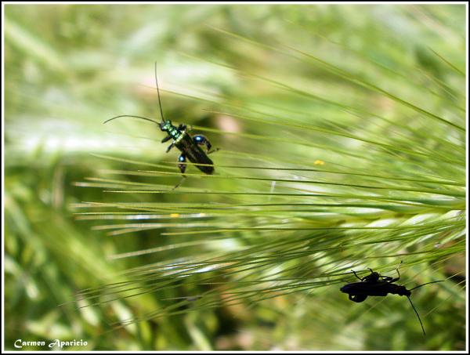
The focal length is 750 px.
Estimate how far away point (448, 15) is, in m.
0.13
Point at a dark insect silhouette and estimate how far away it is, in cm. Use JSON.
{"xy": [379, 288], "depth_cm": 10.0}
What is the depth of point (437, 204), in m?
0.09
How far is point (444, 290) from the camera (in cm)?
12.1
